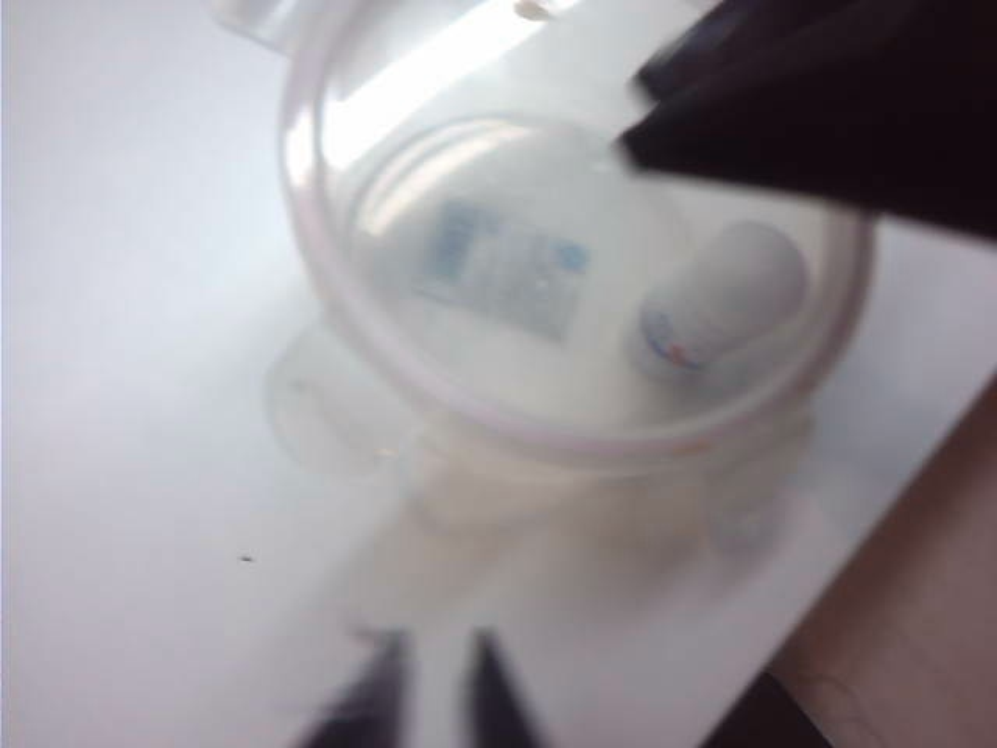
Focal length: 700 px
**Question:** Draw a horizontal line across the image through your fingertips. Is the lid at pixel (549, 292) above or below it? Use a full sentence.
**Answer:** The lid at pixel (549, 292) appears above the fingertips in the image.

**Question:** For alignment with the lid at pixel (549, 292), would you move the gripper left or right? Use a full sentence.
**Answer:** The side of the gripper that the lid at pixel (549, 292) is on is the right.

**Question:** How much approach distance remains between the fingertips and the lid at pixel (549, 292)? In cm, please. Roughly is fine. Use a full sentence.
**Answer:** Depth-wise, along the approach, the lid at pixel (549, 292) lies in front of the fingers by 18 cm.

